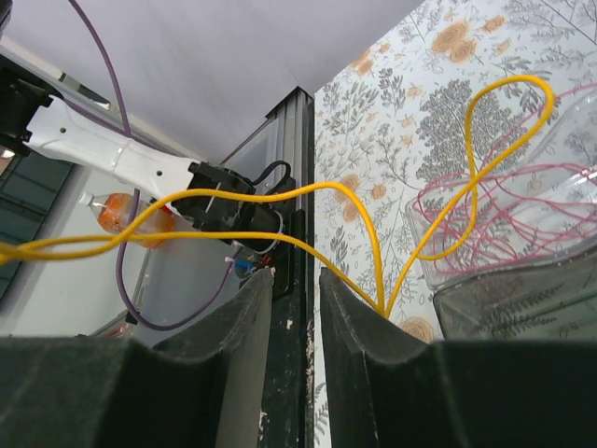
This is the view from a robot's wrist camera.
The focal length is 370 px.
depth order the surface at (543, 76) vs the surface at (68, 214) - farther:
The surface at (68, 214).
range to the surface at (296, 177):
565 mm.
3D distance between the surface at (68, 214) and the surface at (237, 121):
1739 mm.
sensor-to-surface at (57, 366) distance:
32 mm.
